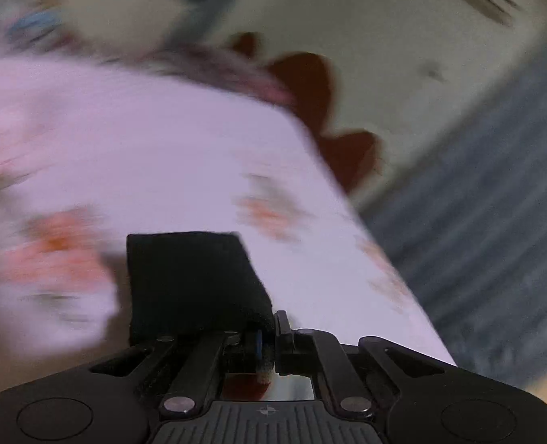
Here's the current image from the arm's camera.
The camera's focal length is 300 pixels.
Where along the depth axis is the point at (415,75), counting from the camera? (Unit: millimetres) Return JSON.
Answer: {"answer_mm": 1365}
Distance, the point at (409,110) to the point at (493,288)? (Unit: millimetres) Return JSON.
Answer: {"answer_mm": 1017}
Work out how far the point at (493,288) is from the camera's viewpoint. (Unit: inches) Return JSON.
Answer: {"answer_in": 47.0}
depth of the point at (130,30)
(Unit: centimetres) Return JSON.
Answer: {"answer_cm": 127.2}
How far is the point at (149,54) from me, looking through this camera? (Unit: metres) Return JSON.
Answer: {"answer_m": 1.119}
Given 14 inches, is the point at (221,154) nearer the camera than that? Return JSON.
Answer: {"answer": true}
